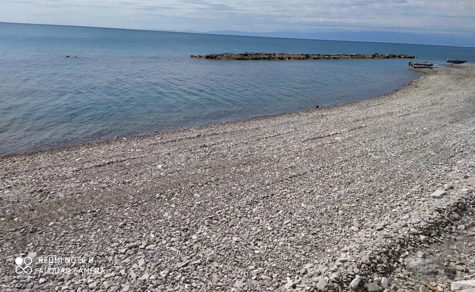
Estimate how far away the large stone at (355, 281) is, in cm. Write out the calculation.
Opposite edges: (359, 275), (351, 288)
Real size: about 29.7 cm
Size in pixels = sqrt((359 - 351)^2 + (288 - 275)^2) = 15 px
Focal length: about 290 px
Distance = focal length * real size / size in pixels = 290 * 29.7 / 15 = 574.2 cm
